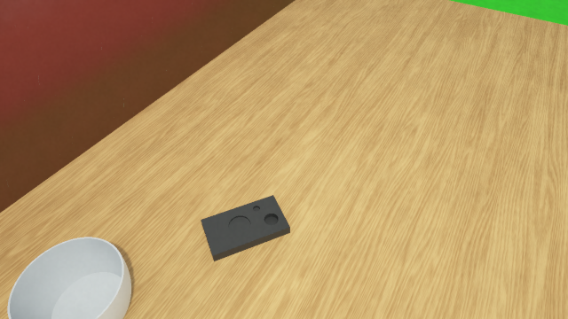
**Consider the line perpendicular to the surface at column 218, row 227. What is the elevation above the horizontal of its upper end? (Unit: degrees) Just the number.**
90

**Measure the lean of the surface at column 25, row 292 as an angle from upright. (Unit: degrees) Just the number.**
5

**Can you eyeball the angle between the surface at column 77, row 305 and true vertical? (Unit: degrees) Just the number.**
90

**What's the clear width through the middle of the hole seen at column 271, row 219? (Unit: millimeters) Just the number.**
23

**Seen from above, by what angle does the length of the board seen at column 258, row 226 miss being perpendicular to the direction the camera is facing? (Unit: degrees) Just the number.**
24

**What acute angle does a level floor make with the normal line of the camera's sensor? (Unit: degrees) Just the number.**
47

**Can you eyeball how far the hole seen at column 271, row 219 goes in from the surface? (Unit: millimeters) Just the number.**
10

